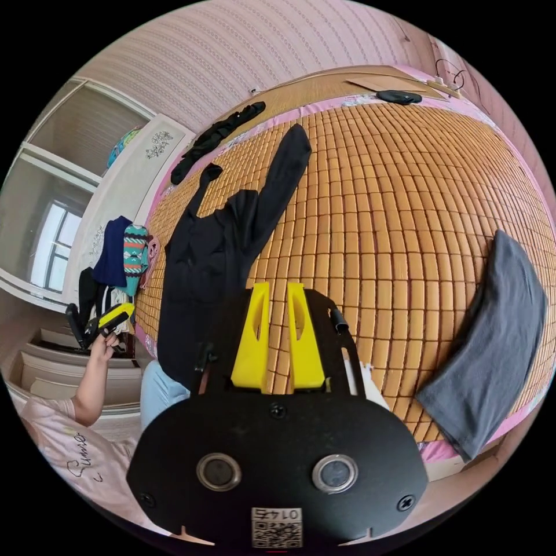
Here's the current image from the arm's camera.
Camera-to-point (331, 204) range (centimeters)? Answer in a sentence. Point (331, 204) sits 25.7 cm from the camera.
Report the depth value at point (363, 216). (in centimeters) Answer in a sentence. Seen from the camera, point (363, 216) lies at a depth of 22.5 cm.
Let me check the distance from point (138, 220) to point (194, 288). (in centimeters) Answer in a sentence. A straight line from point (138, 220) to point (194, 288) would be 112.8 cm long.
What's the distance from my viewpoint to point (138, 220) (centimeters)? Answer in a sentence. Point (138, 220) sits 91.0 cm from the camera.
